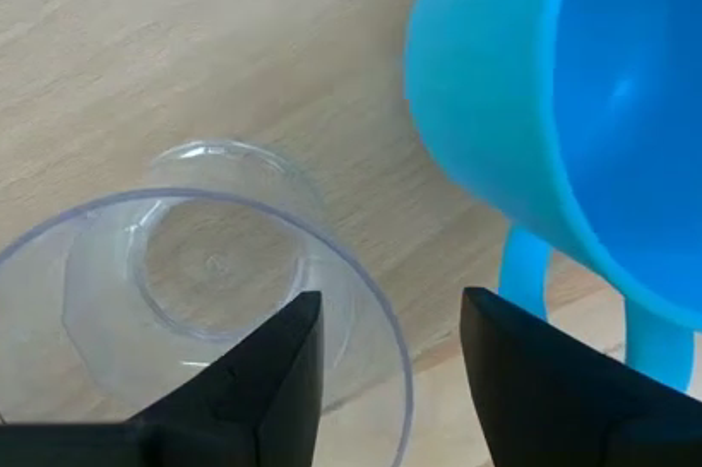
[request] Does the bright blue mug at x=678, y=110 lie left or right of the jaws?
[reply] right
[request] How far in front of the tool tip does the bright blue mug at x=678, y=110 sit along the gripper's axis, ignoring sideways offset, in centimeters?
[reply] ~5.3 cm
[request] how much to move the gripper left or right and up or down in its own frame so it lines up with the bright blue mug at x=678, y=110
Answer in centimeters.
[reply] 8.1 cm to the right, 3.2 cm up
